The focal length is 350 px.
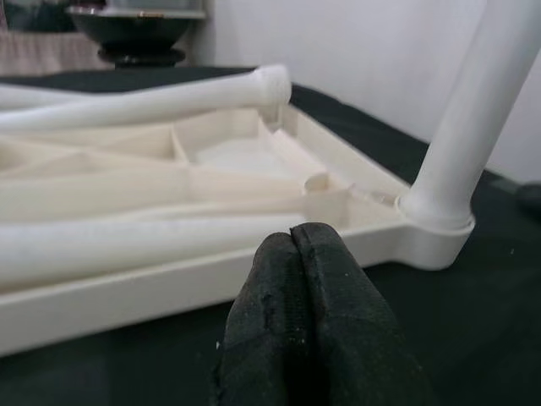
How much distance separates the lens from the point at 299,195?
10.64 inches

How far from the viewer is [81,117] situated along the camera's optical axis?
34.1 cm

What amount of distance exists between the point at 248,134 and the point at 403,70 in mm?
287

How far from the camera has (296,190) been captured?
0.27 m

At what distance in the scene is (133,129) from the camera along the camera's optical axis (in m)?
0.34

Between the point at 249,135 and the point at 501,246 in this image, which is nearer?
the point at 501,246

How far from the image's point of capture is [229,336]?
65 mm

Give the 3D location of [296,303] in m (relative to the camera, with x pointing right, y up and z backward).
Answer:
(0.004, -0.019, -0.066)

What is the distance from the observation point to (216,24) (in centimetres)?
96.8

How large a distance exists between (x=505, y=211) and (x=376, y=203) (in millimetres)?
169

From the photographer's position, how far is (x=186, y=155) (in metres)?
0.33

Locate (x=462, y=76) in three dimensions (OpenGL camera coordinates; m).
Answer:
(0.113, 0.077, -0.207)

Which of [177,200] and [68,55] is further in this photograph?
[68,55]

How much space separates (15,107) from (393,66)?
1.631 ft

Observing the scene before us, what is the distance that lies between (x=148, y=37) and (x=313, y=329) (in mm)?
1095

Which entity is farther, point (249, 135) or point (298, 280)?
point (249, 135)

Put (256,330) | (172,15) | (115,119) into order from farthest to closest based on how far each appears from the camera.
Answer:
(172,15) → (115,119) → (256,330)

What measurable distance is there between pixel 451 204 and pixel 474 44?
0.10 meters

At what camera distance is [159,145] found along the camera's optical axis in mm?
340

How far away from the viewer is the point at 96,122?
13.70 inches

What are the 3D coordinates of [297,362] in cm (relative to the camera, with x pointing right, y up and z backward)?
(0.4, -2.7, -6.0)

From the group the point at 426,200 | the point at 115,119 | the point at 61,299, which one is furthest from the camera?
the point at 115,119
